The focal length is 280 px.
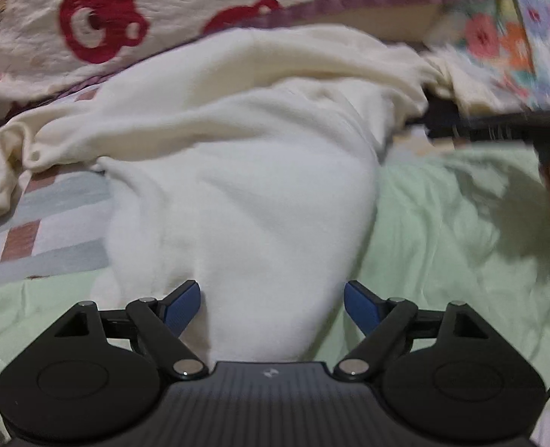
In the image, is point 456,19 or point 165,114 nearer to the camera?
point 165,114

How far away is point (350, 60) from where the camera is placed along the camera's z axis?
29.5 cm

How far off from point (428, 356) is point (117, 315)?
98 mm

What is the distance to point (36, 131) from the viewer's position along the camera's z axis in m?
0.323

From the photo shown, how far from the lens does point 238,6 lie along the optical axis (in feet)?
1.583

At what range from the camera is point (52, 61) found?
44.2 centimetres

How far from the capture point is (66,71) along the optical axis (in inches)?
18.87

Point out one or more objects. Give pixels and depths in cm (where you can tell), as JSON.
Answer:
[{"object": "pastel checked blanket", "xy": [39, 231], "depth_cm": 25.1}, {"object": "cream-white fleece garment", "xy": [243, 197]}]

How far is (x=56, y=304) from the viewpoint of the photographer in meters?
0.180

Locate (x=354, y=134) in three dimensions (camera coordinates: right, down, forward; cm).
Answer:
(6.0, -6.7, 20.1)

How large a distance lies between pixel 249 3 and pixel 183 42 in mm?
171

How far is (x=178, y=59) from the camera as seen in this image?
277 mm

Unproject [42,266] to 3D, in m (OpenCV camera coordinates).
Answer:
(-0.245, 0.046, 0.222)

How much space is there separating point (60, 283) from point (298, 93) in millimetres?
284

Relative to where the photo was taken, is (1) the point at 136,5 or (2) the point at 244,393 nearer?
(2) the point at 244,393

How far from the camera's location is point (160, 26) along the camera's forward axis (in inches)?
18.68

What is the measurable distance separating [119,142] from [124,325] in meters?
0.254

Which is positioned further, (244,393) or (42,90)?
(42,90)
